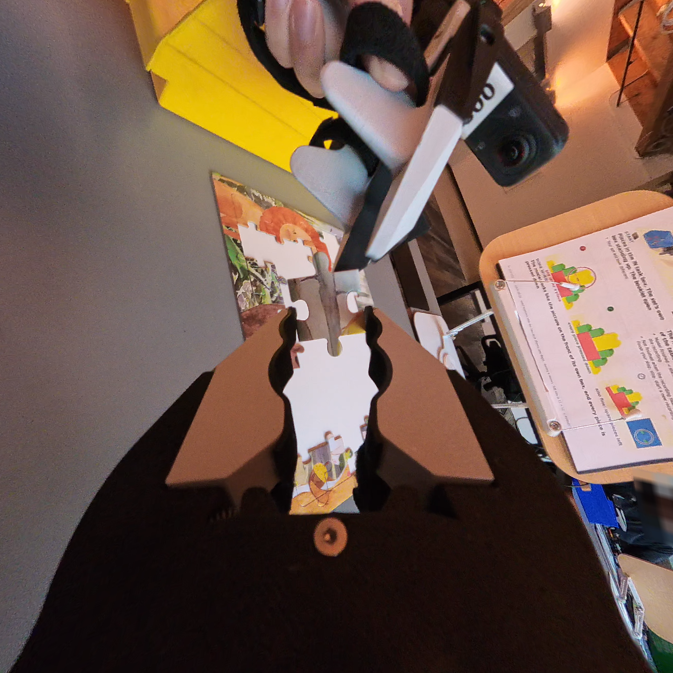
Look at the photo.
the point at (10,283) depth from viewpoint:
5.3 inches.
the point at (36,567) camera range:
4.5 inches.
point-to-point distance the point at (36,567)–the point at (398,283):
19.4 inches.
